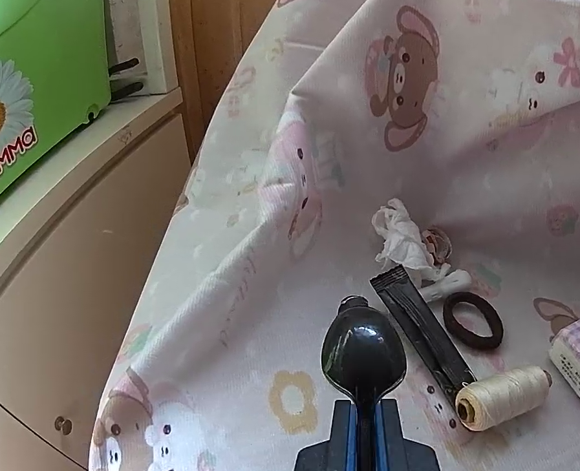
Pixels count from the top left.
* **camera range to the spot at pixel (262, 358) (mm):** 203
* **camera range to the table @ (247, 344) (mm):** 210
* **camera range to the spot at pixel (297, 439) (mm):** 168
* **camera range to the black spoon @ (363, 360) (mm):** 125
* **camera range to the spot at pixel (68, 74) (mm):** 382
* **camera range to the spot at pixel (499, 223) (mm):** 240
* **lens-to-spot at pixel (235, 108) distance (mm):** 312
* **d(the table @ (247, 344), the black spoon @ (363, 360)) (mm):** 99
